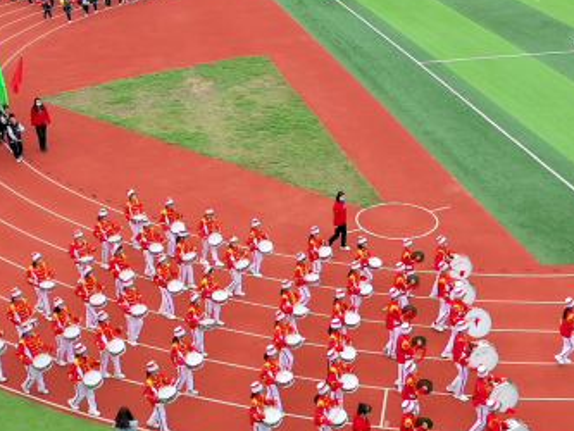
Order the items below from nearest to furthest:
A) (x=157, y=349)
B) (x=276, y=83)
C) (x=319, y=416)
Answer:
(x=319, y=416) → (x=157, y=349) → (x=276, y=83)

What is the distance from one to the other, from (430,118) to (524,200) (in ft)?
21.9

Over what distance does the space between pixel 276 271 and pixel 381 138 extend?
9191 mm

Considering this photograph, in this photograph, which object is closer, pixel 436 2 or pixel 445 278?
pixel 445 278

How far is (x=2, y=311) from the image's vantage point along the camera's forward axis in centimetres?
2204

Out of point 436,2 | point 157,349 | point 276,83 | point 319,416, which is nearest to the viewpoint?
point 319,416

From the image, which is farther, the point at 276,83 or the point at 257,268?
the point at 276,83

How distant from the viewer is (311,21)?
144 ft

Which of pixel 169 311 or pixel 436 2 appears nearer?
pixel 169 311

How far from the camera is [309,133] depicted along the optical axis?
3182 cm

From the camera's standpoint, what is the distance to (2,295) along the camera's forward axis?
2257 cm

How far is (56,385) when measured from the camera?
19689 mm

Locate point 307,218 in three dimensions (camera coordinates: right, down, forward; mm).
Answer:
(538, 70, 26309)

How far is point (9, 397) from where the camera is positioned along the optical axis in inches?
761

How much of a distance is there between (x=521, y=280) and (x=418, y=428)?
298 inches

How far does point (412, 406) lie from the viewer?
55.0ft

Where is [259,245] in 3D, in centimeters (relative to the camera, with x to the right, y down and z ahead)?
(-63, 69, 2305)

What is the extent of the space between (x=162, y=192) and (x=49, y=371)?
28.2 ft

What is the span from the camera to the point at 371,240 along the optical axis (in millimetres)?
25139

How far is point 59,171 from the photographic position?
94.7 ft

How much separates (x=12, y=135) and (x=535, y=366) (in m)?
16.3

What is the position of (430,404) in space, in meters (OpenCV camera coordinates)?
(2.71, 3.57, 19.01)

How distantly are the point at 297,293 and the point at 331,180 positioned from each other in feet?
25.6
